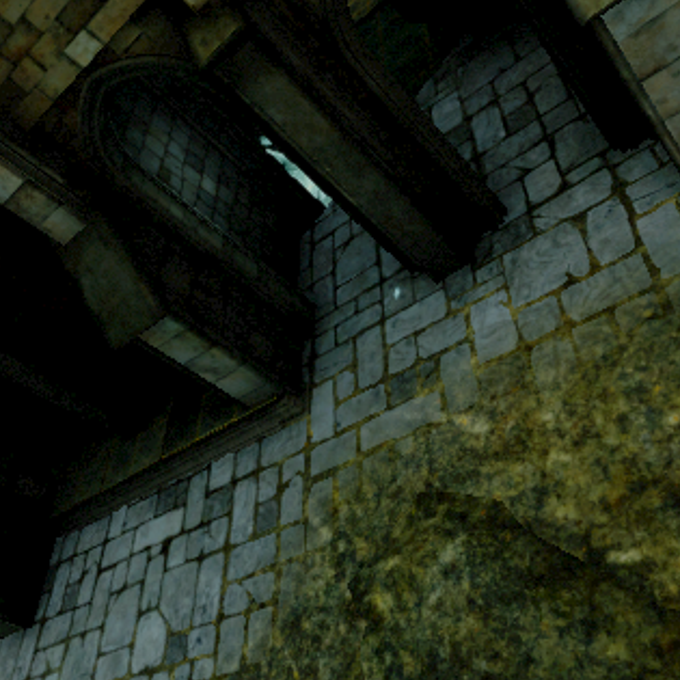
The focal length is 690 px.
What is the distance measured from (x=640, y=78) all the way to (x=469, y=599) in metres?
4.65

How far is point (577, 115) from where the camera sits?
28.5ft

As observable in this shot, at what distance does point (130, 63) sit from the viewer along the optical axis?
681 cm

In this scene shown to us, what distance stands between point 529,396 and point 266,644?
3.89m

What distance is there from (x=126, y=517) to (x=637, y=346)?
313 inches

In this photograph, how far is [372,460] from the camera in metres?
7.91

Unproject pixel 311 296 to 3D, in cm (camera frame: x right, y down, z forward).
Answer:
(-46, -65, 1050)

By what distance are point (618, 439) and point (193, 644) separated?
546 centimetres

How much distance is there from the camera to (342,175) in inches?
297

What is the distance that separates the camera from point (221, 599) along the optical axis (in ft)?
27.4

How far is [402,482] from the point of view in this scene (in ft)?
24.5

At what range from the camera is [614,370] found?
652 cm

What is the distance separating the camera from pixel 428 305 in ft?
28.4

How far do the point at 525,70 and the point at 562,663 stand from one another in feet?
25.3

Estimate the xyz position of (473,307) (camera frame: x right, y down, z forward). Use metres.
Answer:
(1.51, -0.37, 8.12)

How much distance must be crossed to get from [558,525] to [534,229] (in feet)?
11.6

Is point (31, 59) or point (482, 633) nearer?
point (482, 633)

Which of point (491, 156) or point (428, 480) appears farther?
point (491, 156)

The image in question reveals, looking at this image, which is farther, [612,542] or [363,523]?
[363,523]

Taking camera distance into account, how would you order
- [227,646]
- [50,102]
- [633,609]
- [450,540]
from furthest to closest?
[227,646], [50,102], [450,540], [633,609]

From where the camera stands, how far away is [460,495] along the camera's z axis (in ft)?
22.6

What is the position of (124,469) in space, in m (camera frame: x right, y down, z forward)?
(-3.54, 2.12, 11.00)

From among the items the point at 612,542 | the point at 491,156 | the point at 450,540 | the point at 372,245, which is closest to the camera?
the point at 612,542
